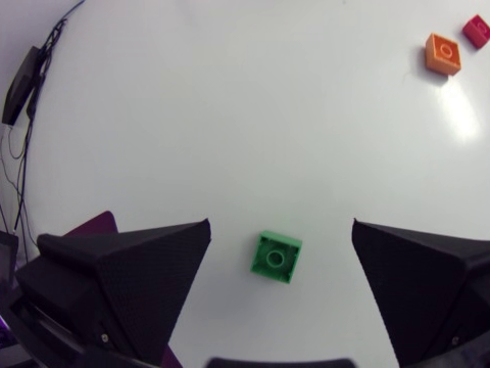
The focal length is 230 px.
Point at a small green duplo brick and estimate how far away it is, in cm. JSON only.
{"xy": [277, 250], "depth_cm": 16.7}
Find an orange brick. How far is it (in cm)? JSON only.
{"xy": [443, 52], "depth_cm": 15.8}
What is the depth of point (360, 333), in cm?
16.4
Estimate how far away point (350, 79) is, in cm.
18.8
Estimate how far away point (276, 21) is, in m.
0.204
